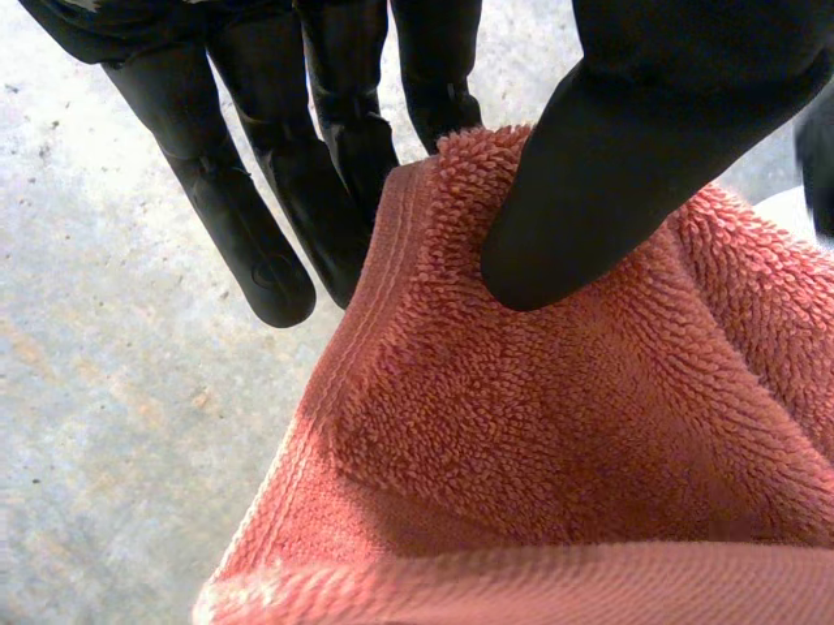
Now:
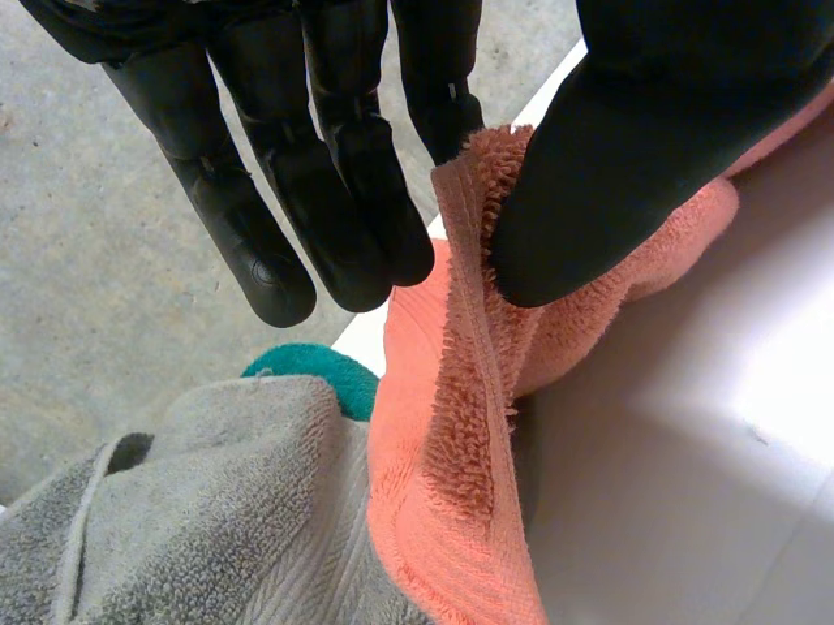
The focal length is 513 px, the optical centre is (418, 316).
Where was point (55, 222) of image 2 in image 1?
[222, 478]
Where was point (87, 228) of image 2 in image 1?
[245, 484]
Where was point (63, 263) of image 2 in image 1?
[221, 512]
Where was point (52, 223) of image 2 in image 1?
[220, 479]
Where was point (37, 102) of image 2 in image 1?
[229, 385]
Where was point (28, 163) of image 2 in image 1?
[213, 431]
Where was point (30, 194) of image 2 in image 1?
[209, 456]
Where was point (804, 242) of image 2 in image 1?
out of view
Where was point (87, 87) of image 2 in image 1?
[266, 374]
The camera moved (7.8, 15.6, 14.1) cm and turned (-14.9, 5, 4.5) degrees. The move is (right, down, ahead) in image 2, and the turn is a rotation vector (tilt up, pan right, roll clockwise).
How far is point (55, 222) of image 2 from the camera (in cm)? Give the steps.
Match in image 1: (222, 478)
Lens distortion: small
Without the rotation = (222, 478) rotated by (14.9, -5, -4.5) degrees = (188, 359)
Shift in y = 359 − 222 = 137 px
Pixels from centre = 359 − 316 = 43 px
Depth = (focal length × move down − pixels from centre × move ahead) ÷ shift = (513 × 15.6 − 43 × 14.1) ÷ 137 = (8002.8 − 606.3) ÷ 137 = 7396.5 ÷ 137 = 54.0 cm
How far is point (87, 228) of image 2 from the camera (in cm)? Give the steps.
Match in image 1: (245, 484)
Lens distortion: small
Without the rotation = (245, 484) rotated by (14.9, -5, -4.5) degrees = (212, 362)
Shift in y = 362 − 228 = 134 px
Pixels from centre = 362 − 316 = 46 px
Depth = (focal length × move down − pixels from centre × move ahead) ÷ shift = (513 × 15.6 − 46 × 14.1) ÷ 134 = (8002.8 − 648.6) ÷ 134 = 7354.2 ÷ 134 = 54.9 cm
